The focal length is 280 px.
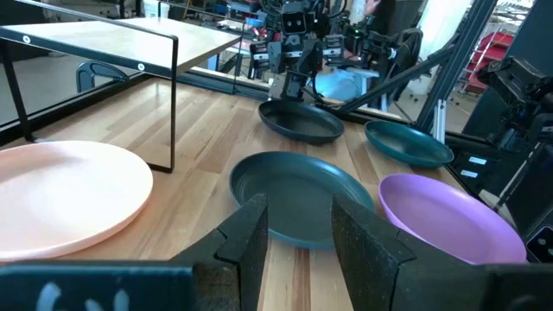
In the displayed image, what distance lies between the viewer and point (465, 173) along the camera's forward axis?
2.575 feet

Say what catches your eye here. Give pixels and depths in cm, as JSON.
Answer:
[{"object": "central charcoal round plate", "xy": [297, 198], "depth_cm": 39.6}]

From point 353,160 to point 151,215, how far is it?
0.383 m

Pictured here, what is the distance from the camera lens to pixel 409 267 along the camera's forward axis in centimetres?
5.7

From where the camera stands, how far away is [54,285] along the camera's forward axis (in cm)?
3.5

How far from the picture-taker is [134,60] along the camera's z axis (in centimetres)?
31.1

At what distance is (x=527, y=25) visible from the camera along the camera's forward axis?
1966mm

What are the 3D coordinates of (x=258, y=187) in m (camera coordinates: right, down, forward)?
(-0.028, 0.042, 0.401)

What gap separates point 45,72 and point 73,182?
329.8cm

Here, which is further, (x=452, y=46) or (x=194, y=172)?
(x=452, y=46)

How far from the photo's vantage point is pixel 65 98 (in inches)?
18.63

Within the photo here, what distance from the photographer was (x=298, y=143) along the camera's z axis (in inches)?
22.18

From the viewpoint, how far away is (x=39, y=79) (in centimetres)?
257.5

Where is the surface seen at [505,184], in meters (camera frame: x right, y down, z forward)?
(0.669, 0.078, 0.817)

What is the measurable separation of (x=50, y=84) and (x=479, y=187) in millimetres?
3270

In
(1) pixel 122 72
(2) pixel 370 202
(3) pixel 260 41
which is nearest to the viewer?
(2) pixel 370 202

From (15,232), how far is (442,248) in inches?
18.74

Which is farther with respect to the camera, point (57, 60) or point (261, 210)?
point (57, 60)
